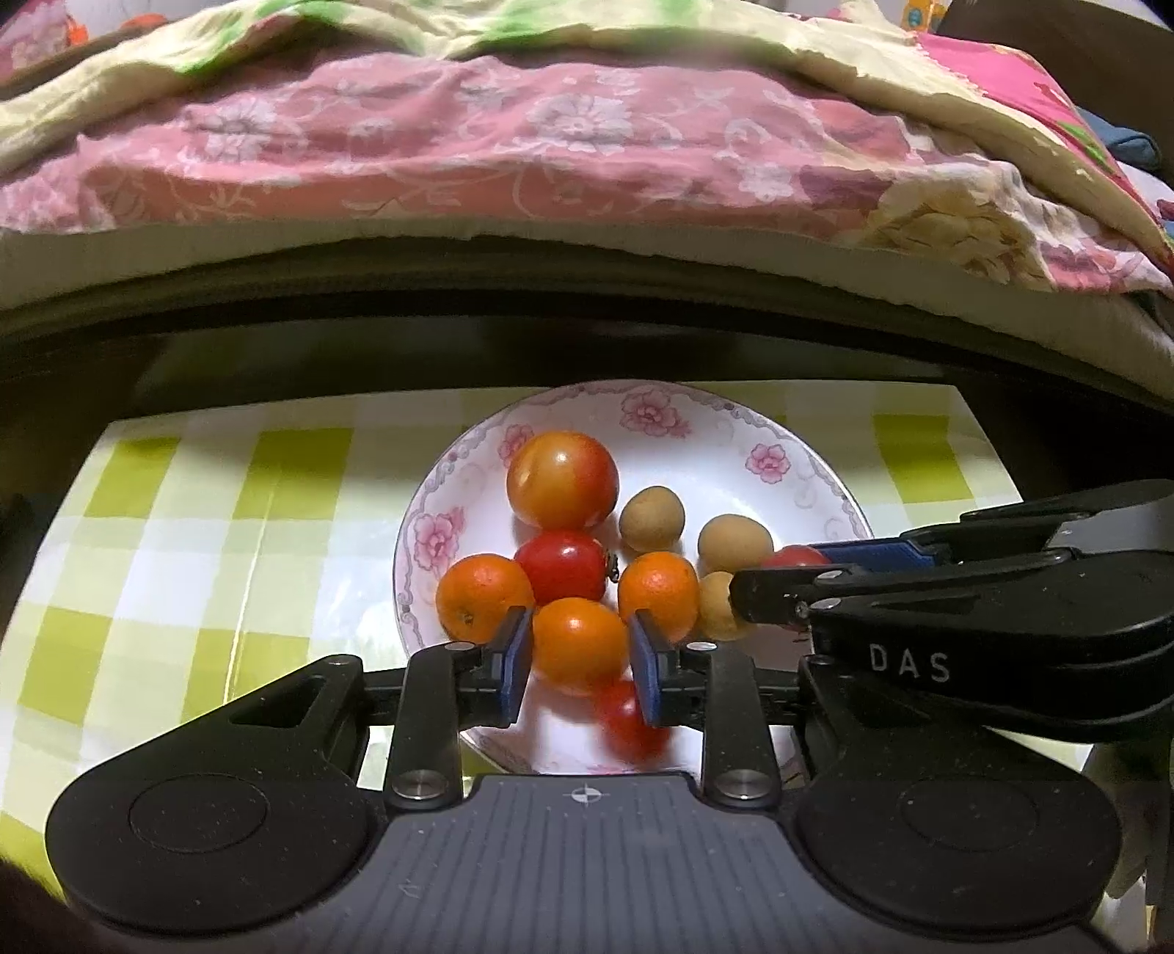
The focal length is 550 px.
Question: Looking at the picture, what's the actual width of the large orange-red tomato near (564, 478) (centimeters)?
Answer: ~4.2 cm.

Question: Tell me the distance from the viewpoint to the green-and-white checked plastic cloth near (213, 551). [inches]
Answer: ~8.4 in.

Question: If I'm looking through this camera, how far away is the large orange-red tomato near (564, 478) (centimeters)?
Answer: ~20.1 cm.

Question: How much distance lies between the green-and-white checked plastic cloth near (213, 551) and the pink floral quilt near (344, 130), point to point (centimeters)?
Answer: ~19.7 cm.

